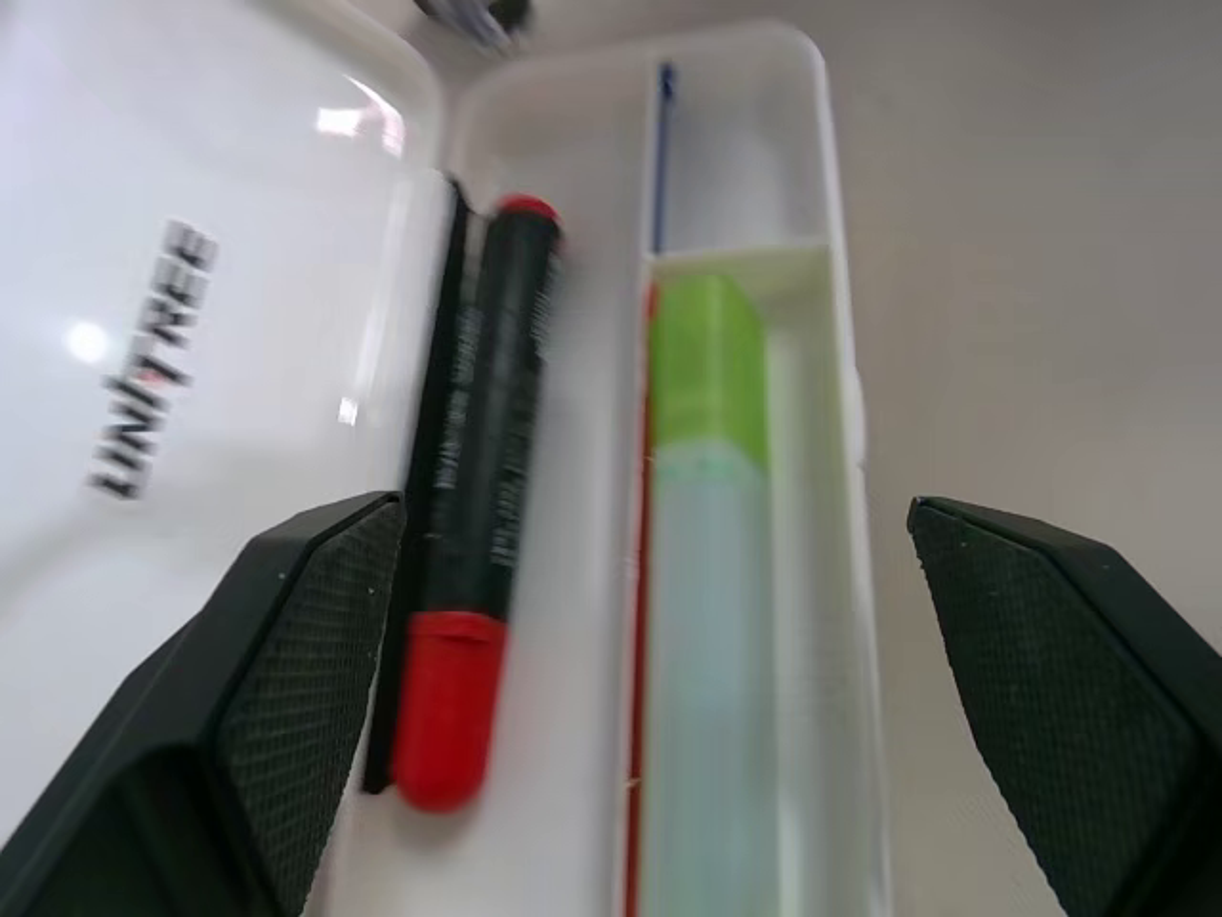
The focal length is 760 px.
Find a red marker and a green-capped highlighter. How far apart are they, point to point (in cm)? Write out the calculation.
Red marker: at (455, 639), depth: about 13.0 cm
Green-capped highlighter: at (711, 721), depth: about 11.9 cm
Gap across the image: about 4.4 cm
Depth gap = 13.0 - 11.9 = 1.1 cm
Straight-line distance = sqrt(gap across the image^2 + depth gap^2) = sqrt(4.4^2 + 1.1^2) = 4.5 cm
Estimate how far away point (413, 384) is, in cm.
15.6
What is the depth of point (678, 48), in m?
0.191
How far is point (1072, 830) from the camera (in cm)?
6.8
